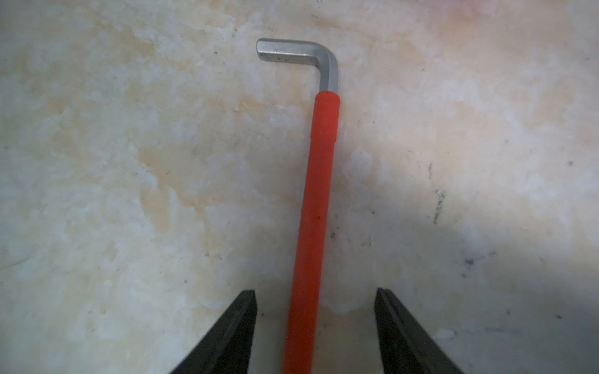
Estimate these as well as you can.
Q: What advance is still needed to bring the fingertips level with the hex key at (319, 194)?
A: 0.022 m
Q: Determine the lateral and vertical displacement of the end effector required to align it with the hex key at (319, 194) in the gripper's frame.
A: right by 0.006 m; up by 0.041 m
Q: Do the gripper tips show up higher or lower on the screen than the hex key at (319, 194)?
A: lower
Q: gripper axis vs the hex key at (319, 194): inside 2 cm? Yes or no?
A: no
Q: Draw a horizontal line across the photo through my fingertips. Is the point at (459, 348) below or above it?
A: below
